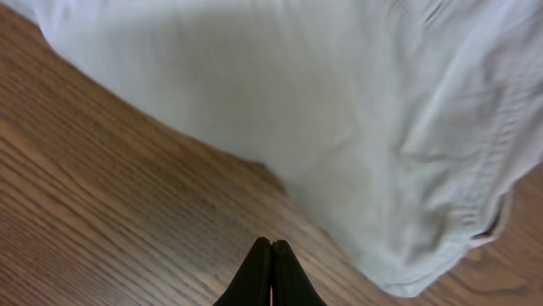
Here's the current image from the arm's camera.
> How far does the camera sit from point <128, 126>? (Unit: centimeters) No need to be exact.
It's 18 cm away.
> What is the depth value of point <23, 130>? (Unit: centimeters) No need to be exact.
The depth is 18 cm.
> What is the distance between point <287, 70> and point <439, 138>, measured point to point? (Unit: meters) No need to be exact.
0.11 m
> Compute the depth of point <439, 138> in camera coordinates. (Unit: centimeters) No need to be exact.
I'd estimate 18 cm.
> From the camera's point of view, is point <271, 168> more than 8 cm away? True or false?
True
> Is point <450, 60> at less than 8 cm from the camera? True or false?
False
